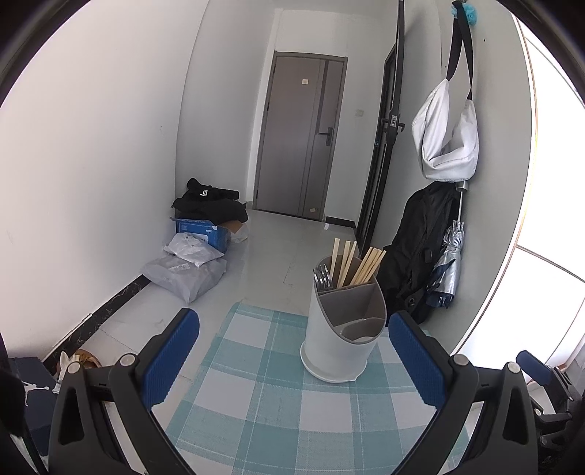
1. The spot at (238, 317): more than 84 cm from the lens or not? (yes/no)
No
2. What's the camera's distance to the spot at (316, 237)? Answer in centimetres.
~210.7 cm
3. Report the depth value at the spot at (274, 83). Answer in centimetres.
~205.2 cm
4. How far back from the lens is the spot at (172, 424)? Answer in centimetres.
~19.2 cm
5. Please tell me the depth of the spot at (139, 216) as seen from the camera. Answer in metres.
~0.933 m
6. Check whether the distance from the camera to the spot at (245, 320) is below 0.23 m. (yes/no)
No
